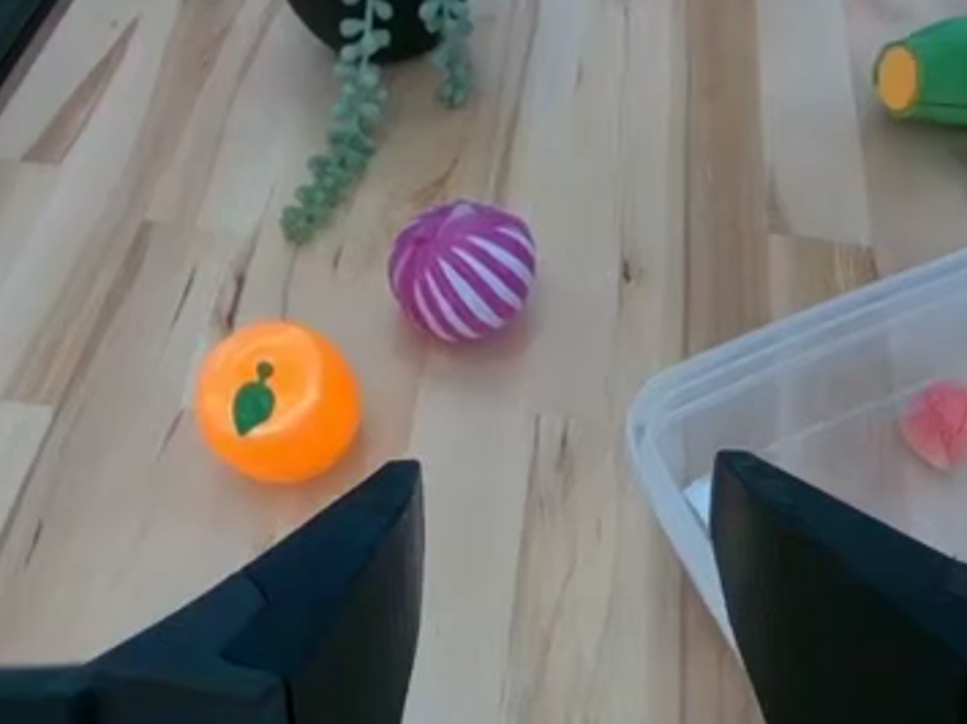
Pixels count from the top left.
On screen, must the toy orange at [276, 390] move down or up to reach the striped ball?
1: up
2: down
1
In this photo, with respect to the striped ball, does the toy orange at [276, 390] appear left or right?
1: right
2: left
2
If the gripper travels 5 inches the way it's pointing, do its fingertips pass the point level with the striped ball?
1: Yes
2: No
2
Which direction in the image should the small pink-red bumpy toy fruit at [949, 417] move to be in line with the gripper? Pick right or left.
1: left
2: right
1
